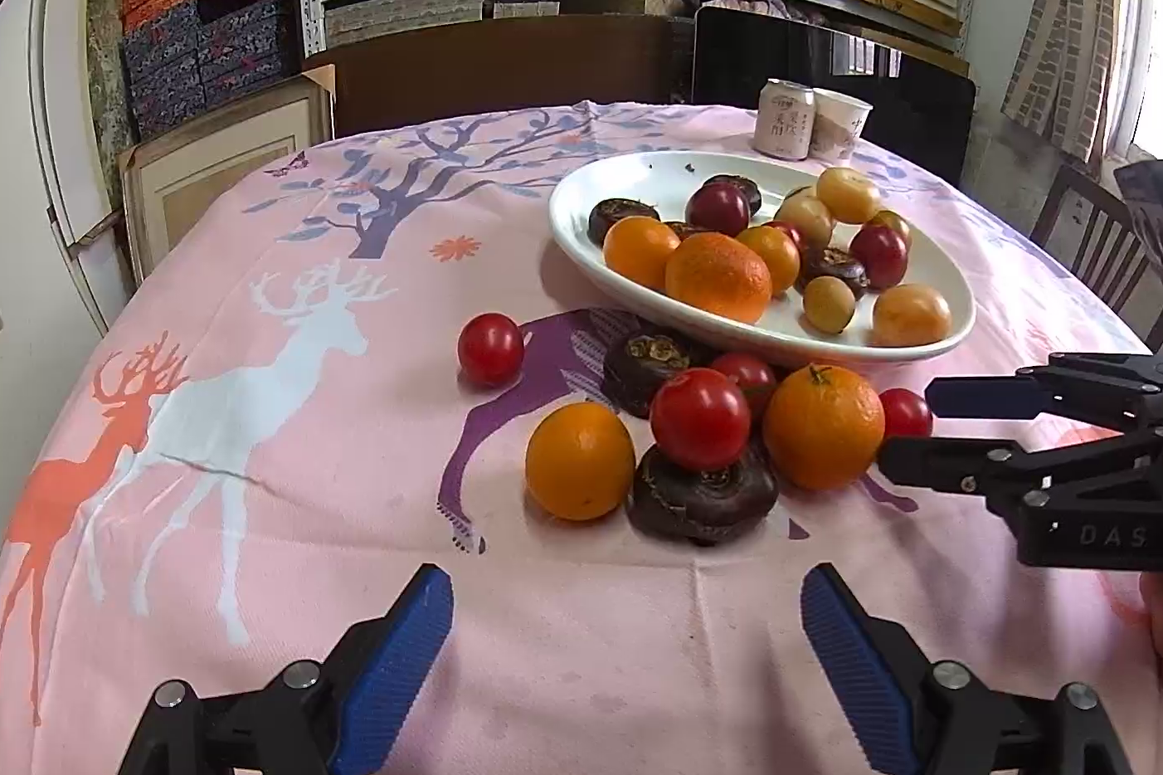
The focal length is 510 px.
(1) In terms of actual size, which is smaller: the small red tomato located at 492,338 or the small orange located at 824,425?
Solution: small red tomato
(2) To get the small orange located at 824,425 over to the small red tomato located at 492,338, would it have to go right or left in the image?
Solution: left
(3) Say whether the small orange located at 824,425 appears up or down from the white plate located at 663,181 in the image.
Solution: down
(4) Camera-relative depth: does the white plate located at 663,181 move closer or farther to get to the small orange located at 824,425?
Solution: closer
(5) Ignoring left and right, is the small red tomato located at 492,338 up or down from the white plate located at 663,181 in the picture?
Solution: down
